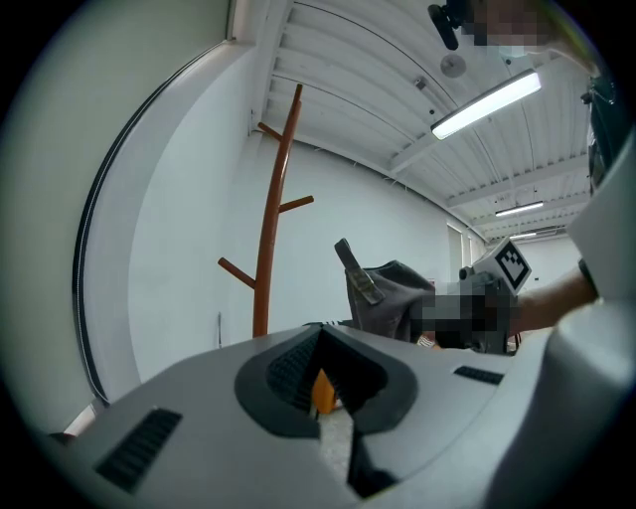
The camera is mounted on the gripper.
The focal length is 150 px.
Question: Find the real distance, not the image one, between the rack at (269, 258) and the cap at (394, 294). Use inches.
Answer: 9.1 inches

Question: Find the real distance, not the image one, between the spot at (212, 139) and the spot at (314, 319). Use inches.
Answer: 62.2 inches

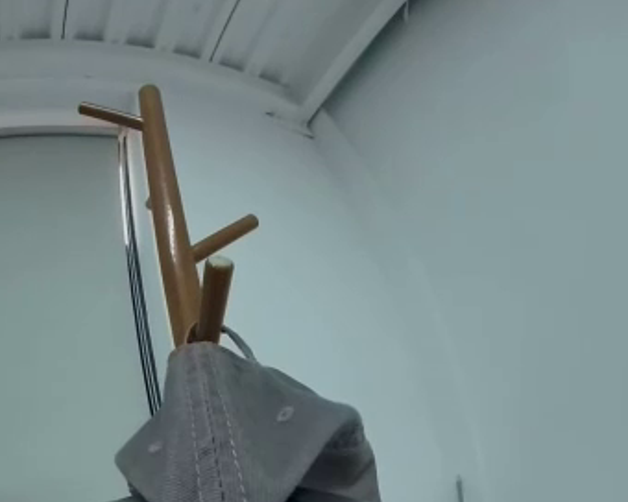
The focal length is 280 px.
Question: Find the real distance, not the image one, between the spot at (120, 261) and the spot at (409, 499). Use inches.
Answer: 48.5 inches

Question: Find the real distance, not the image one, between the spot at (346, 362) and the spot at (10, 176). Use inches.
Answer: 53.2 inches

